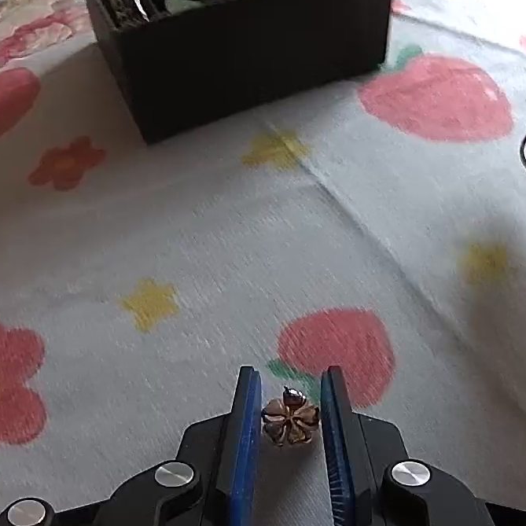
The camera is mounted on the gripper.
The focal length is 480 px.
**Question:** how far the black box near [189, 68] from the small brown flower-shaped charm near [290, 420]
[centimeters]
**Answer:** Approximately 13.6 cm.

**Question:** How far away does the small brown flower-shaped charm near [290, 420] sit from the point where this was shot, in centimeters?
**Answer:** Around 12.0 cm.

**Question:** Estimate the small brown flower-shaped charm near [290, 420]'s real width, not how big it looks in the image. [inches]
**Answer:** Around 0.6 in, I'd say.

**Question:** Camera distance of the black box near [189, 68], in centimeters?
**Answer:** Somewhere near 17.8 cm.

